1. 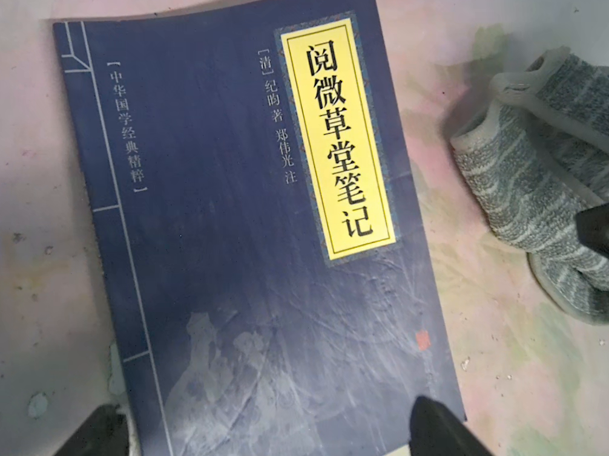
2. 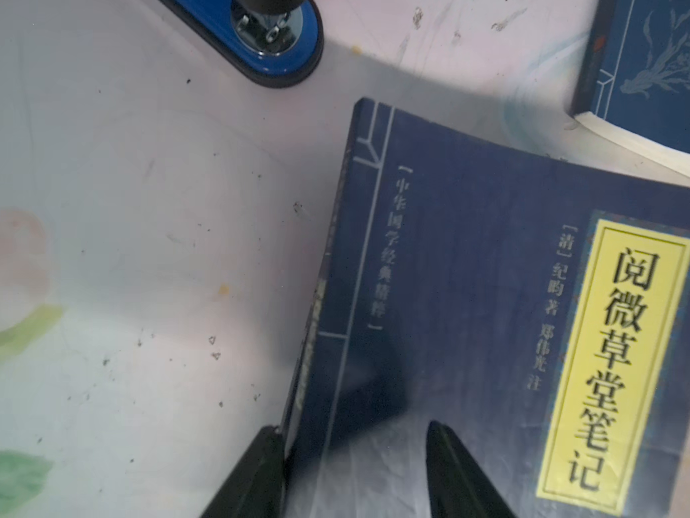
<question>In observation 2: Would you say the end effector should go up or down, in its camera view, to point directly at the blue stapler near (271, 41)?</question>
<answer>Up.</answer>
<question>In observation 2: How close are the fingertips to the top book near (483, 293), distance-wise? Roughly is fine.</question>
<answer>5 cm.</answer>
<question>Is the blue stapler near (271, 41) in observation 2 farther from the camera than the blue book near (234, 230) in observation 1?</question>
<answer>No.</answer>
